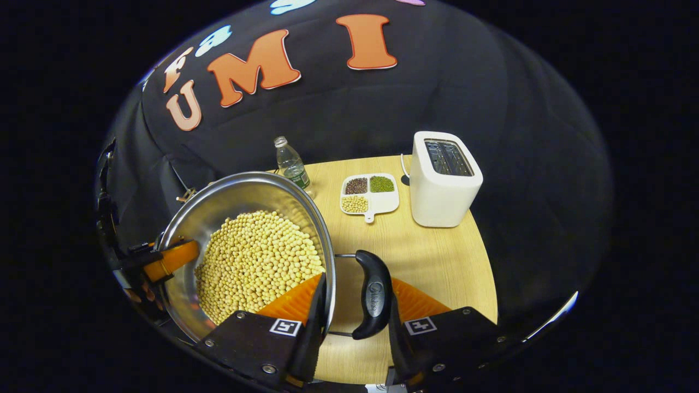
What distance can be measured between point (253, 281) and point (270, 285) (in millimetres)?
20

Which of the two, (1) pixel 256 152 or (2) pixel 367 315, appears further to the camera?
(1) pixel 256 152

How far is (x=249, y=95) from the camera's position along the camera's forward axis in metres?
0.377

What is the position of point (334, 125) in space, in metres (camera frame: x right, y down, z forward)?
(-0.049, -0.262, 0.487)

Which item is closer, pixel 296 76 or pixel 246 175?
pixel 246 175

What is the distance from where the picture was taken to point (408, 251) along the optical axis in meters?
0.299

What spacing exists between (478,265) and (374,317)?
28.6 centimetres

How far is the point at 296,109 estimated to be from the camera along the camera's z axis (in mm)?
440

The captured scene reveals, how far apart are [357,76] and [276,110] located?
267 mm

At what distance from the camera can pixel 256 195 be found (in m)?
0.187

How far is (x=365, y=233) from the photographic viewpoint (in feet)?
1.128

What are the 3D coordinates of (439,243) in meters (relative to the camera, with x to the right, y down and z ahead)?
(0.170, 0.094, 0.296)

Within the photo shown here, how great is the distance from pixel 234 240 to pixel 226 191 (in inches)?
2.73

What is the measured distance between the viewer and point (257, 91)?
372 millimetres

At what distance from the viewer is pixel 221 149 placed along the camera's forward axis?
20.43 inches

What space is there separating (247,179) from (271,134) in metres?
0.416

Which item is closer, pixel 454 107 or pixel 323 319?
pixel 323 319

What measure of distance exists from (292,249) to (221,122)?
603 mm

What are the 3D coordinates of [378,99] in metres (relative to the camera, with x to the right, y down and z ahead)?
(0.081, -0.335, 0.423)

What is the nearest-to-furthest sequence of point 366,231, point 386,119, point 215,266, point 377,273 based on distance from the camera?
point 377,273, point 215,266, point 366,231, point 386,119

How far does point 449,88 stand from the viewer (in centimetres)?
36.1

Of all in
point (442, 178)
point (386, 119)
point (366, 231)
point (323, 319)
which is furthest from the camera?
point (386, 119)

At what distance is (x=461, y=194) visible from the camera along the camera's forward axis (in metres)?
0.231
